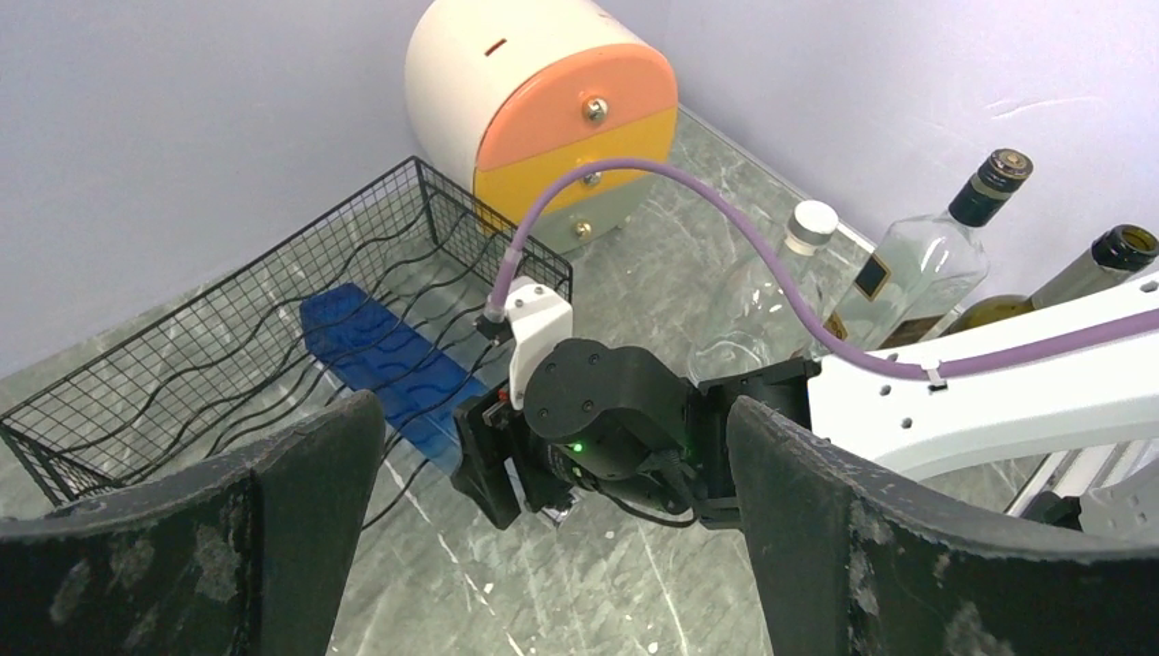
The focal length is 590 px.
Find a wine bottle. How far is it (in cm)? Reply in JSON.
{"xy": [927, 265], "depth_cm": 46.7}
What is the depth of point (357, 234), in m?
0.688
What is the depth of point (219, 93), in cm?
52.7
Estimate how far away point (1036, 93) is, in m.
0.561
